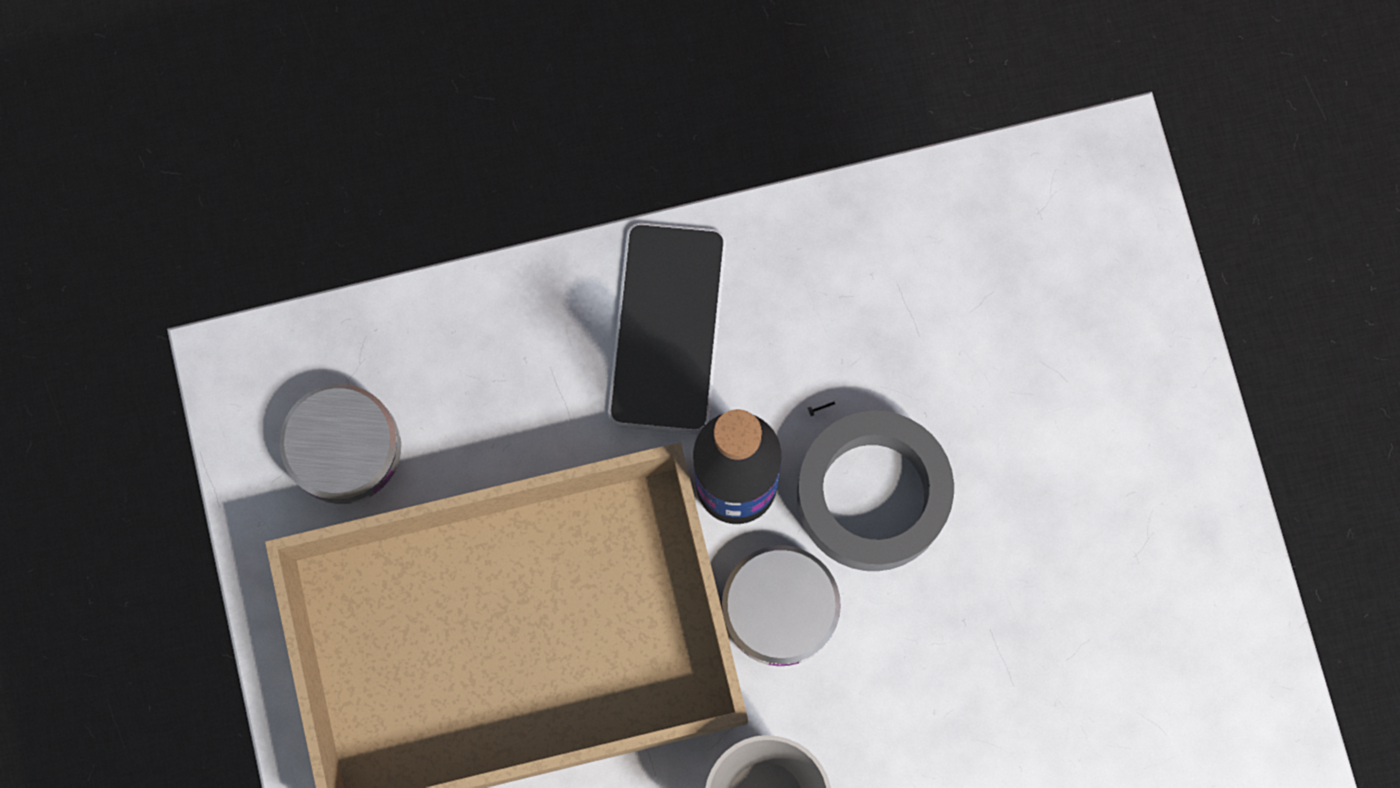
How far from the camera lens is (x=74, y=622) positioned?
2455mm

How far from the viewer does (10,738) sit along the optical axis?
2.433 m

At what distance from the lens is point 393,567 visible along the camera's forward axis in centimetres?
166.7

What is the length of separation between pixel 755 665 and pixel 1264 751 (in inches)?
14.60

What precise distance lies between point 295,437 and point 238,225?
0.933 m

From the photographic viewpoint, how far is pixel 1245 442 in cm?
167.9

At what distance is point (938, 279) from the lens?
170.4cm

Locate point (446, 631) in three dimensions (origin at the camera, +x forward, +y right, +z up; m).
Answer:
(1.658, -0.184, -0.173)

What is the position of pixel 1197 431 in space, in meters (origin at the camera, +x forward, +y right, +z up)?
(1.681, 0.367, -0.028)

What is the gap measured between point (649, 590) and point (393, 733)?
0.693 ft

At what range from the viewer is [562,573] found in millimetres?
1665

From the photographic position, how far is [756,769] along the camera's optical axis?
163.6cm

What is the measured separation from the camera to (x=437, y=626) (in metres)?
1.659

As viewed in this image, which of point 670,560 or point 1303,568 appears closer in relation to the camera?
point 670,560

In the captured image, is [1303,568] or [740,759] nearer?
[740,759]

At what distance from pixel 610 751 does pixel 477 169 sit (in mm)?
1107

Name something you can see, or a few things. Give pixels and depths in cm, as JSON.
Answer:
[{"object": "can", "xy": [340, 444], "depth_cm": 165.1}]

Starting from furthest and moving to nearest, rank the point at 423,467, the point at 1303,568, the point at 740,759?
the point at 1303,568, the point at 423,467, the point at 740,759
